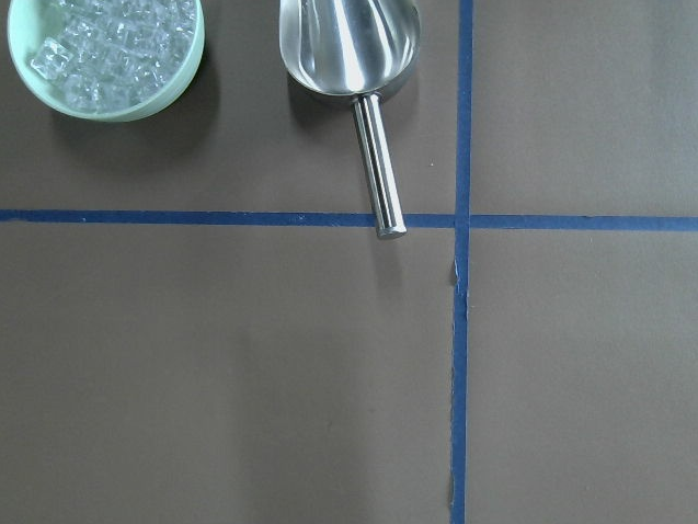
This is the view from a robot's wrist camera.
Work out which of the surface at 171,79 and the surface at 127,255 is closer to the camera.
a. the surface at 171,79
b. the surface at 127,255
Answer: a
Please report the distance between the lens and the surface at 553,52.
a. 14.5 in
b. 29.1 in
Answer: a
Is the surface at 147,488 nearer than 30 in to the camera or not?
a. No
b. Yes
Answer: b
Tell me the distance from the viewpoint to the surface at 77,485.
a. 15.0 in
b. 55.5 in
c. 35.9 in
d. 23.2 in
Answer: a
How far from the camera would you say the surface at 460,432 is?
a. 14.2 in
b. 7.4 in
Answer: a
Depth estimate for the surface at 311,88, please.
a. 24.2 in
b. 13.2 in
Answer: b
